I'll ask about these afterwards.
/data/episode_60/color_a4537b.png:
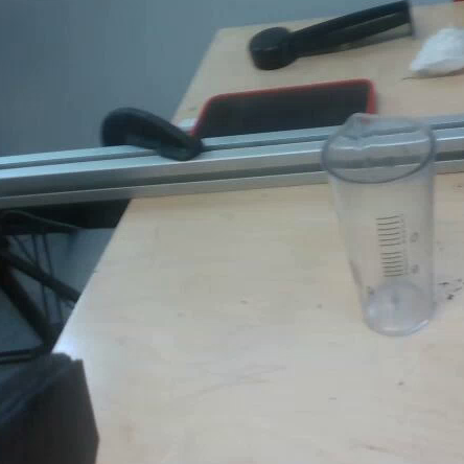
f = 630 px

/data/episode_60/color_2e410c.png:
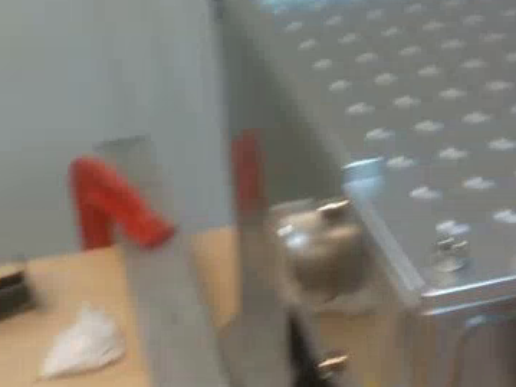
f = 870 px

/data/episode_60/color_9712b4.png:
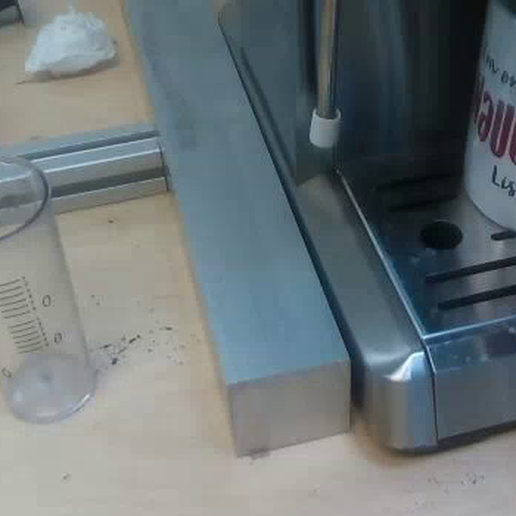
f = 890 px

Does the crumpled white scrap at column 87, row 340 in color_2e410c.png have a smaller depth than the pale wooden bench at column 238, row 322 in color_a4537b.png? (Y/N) N
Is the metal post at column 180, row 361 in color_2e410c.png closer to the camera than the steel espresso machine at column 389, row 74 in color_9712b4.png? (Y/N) N
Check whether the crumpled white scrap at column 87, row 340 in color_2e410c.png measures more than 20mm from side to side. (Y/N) Y
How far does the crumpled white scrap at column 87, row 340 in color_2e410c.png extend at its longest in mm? 55mm
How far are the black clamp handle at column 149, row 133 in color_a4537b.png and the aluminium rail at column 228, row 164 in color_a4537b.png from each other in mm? 63mm
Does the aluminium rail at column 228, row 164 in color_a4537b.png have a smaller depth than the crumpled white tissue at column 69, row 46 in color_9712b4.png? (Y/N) Y
